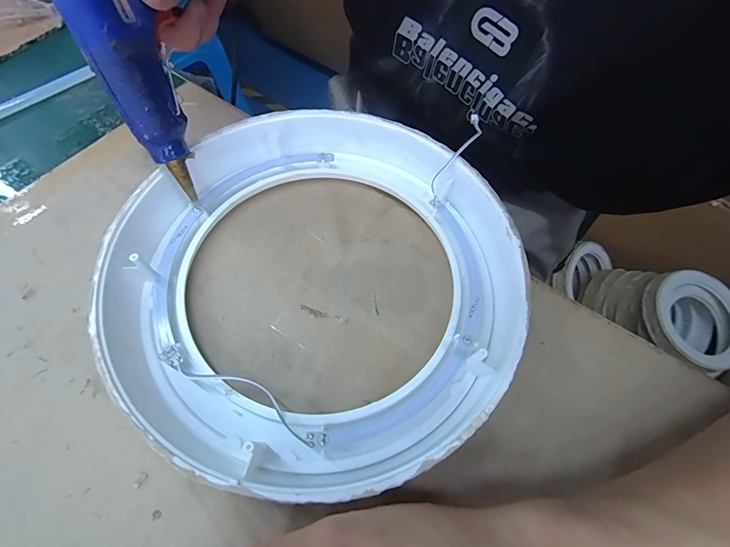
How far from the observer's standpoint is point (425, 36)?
0.301 m

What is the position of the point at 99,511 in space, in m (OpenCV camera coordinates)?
(-0.117, 0.105, 0.154)

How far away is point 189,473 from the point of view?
13.4 cm

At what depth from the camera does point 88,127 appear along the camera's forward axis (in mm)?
259

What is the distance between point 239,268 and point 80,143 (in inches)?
6.35

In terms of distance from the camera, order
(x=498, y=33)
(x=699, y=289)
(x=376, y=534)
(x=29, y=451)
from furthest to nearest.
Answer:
(x=699, y=289) > (x=498, y=33) > (x=29, y=451) > (x=376, y=534)

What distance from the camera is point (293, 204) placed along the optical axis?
0.789ft

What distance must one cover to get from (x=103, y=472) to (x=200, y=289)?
3.78 inches

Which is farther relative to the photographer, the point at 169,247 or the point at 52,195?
the point at 52,195

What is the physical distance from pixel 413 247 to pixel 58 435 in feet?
0.687

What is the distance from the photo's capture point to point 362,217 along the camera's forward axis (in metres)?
0.237

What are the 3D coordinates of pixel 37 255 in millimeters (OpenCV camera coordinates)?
(-197, -11, 210)

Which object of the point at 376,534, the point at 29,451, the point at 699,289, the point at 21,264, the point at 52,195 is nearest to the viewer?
the point at 376,534

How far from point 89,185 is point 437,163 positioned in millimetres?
235

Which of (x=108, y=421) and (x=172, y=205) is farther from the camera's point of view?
(x=172, y=205)

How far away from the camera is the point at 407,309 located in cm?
20.7

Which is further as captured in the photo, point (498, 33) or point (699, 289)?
point (699, 289)

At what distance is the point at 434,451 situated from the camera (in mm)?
143

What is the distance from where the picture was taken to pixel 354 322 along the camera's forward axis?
0.661 ft

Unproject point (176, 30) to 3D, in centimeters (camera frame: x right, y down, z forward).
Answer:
(-10.9, -14.0, 20.2)

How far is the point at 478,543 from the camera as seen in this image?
117 mm

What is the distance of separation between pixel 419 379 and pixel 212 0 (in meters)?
0.256

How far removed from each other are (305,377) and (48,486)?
0.122m
